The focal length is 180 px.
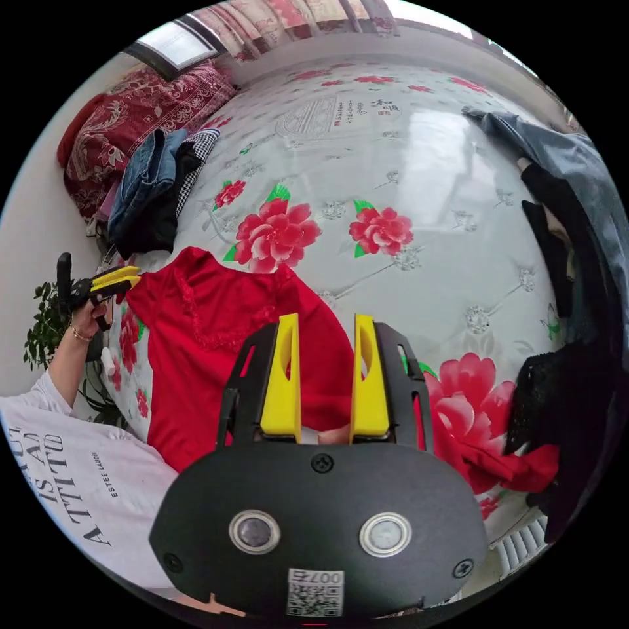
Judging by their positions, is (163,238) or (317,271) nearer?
(317,271)

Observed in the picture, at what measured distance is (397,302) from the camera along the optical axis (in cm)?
20.9

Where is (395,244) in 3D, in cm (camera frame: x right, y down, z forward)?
(11.0, -10.0, 21.7)

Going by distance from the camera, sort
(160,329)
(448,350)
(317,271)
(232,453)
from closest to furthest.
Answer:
1. (232,453)
2. (448,350)
3. (317,271)
4. (160,329)

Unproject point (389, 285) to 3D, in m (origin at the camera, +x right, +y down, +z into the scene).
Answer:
(0.095, -0.042, 0.214)

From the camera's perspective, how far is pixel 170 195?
31.1 centimetres

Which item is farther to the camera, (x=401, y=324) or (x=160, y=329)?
(x=160, y=329)

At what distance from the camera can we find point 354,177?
0.814 ft

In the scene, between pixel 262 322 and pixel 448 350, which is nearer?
pixel 448 350

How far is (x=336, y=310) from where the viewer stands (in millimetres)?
229

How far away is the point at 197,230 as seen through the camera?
1.130 feet

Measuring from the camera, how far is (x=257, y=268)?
27.5cm

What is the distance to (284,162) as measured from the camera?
11.79 inches

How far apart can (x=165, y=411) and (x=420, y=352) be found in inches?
19.38

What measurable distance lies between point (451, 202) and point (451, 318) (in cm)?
18.1

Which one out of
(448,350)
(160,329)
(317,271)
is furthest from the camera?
(160,329)

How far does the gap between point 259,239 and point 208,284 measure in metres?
0.12

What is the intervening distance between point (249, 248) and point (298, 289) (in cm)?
13.2

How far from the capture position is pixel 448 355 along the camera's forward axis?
0.18m

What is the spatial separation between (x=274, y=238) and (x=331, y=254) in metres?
0.10

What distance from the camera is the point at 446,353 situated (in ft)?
0.60

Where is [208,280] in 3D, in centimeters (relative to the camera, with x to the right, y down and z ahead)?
(-18.7, -7.1, 29.6)

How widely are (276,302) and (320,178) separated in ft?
0.76
